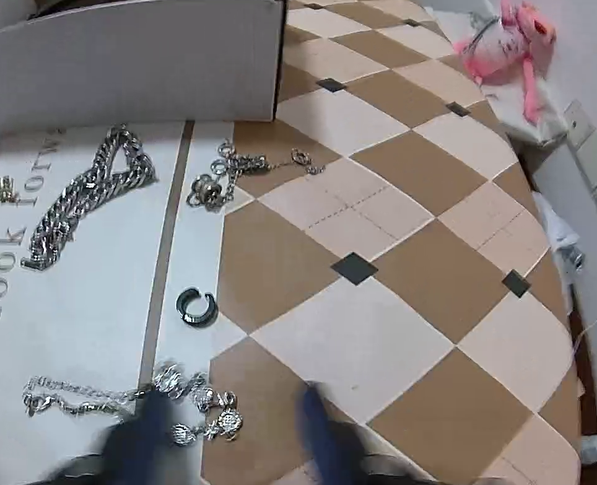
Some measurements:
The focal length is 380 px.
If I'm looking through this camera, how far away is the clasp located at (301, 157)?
0.182 m.

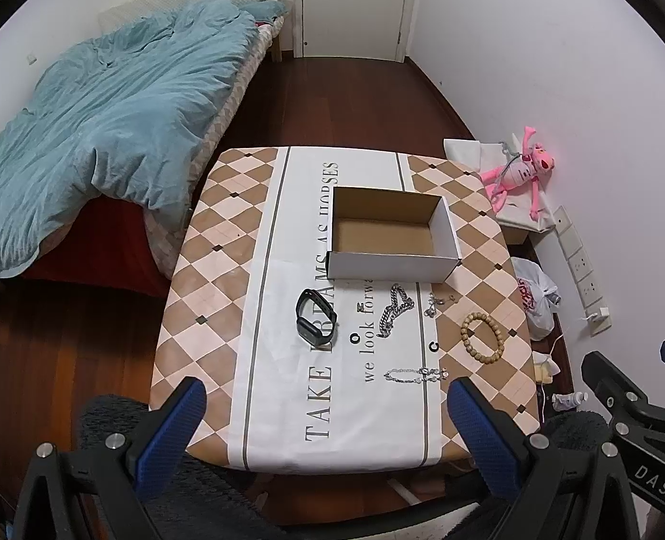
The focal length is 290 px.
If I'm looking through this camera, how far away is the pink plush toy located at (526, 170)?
0.844 m.

